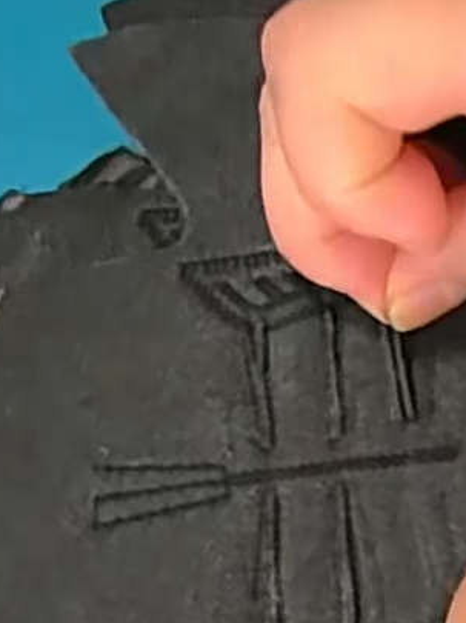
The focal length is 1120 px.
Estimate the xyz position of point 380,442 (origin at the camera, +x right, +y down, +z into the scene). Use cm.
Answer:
(2.7, 2.4, 20.5)

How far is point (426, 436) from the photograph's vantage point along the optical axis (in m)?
0.204

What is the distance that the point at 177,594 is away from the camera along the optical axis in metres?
0.201

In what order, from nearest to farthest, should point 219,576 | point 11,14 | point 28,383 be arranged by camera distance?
point 219,576 → point 28,383 → point 11,14

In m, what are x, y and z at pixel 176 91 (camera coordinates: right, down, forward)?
(-0.012, -0.048, 0.244)

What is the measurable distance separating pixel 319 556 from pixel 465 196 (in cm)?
6.8

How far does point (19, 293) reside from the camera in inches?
9.13

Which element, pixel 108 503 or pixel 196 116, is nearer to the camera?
pixel 108 503

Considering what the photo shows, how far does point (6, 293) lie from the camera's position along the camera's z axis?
0.764 ft

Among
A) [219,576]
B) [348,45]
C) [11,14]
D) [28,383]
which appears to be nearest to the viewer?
[348,45]

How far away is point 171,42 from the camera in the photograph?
9.73 inches

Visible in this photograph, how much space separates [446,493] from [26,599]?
0.250ft

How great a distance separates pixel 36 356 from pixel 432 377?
7.8cm

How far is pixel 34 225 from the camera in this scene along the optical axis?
0.239 m

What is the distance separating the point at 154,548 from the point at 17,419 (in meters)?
0.039

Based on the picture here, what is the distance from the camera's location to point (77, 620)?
7.94 inches

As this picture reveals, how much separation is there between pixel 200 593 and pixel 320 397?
4.0 cm

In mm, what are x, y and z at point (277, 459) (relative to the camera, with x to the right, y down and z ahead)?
(8, 27, 206)

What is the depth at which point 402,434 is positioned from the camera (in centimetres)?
20.5

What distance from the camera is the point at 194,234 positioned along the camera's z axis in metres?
0.227

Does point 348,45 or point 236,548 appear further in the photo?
point 236,548

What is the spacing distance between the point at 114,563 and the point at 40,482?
22 millimetres
